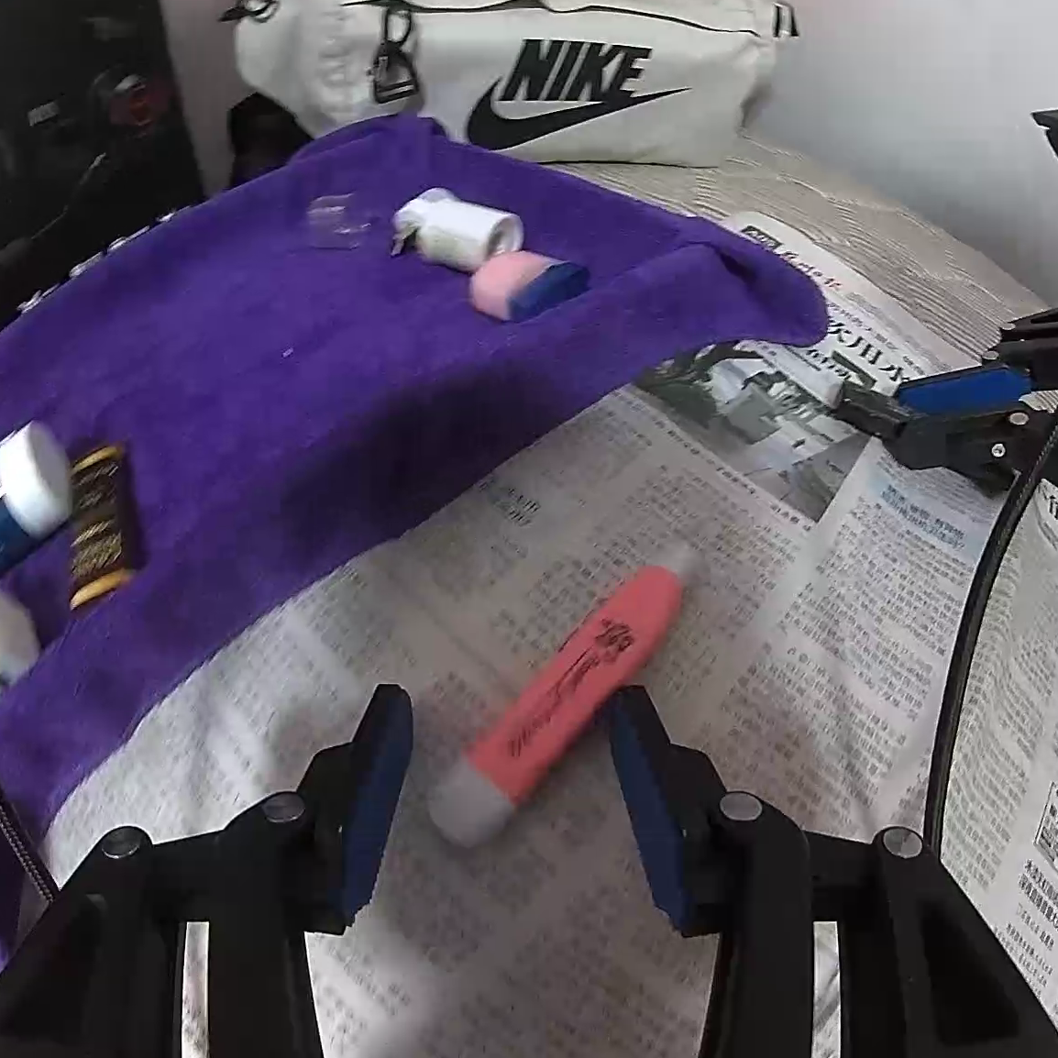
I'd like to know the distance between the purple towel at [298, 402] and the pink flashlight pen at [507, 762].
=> 13 cm
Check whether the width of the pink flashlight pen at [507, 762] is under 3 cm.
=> yep
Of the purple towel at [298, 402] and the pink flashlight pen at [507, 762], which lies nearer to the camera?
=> the pink flashlight pen
